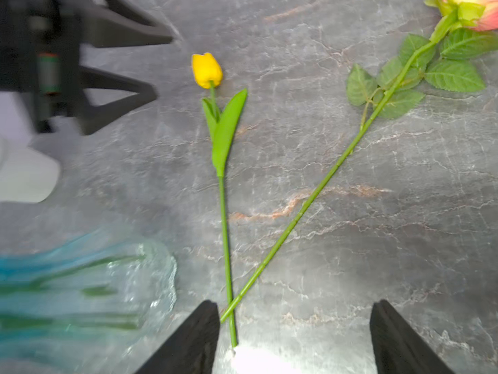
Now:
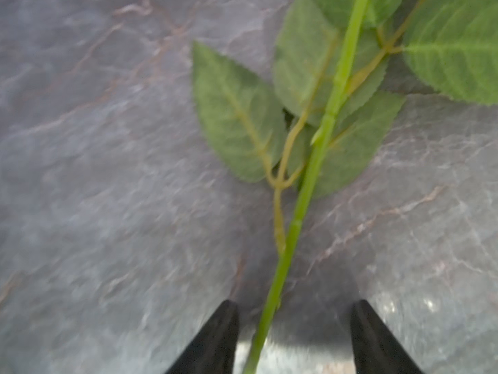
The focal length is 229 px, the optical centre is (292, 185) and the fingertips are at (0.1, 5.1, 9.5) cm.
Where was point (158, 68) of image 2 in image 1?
[338, 70]
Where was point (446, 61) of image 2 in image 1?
[437, 77]
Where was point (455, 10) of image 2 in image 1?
[444, 64]
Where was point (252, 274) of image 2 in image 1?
[344, 141]
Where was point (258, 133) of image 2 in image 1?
[366, 92]
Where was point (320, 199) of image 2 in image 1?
[380, 121]
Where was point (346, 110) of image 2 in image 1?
[400, 91]
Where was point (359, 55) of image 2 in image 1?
[409, 75]
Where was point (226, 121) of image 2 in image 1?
[355, 89]
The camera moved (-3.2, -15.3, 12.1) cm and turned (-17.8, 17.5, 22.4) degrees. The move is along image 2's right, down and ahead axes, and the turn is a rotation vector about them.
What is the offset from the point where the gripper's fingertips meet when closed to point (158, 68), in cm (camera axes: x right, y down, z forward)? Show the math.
Same point in image 1: (338, 70)
Lens distortion: small, but non-square pixels can throw off triangulation
Estimated depth ≈ 9.2 cm
Right of the camera ≈ -5.3 cm
Down from the camera ≈ -4.3 cm
From the fingertips = (right, down, depth) - fingertips = (-5.3, -4.3, 9.2) - (0.1, 5.1, 9.5) = (-5.4, -9.4, -0.3) cm
Between the fingers? no
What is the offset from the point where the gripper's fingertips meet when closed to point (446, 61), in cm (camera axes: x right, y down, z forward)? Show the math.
Same point in image 1: (437, 77)
Lens distortion: small
Without the rotation = (437, 77) rotated by (17.8, -17.5, -22.4) degrees = (307, -51)
Shift in x = 307 - 446 = -139 px
Pixels from centre = 307 - 292 = 15 px
Depth = (focal length · move right - pixels from centre · move ahead) / shift = (229 · (-3.2) - 15 · 12.1) / (-139) = (-732.8 - 181.5) / (-139) = -914.3 / (-139) = 6.6 cm
Right of the camera ≈ 4.4 cm
Down from the camera ≈ -3.3 cm
From the fingertips = (right, down, depth) - fingertips = (4.4, -3.3, 6.6) - (0.1, 5.1, 9.5) = (4.3, -8.4, -2.9) cm
Between the fingers? no
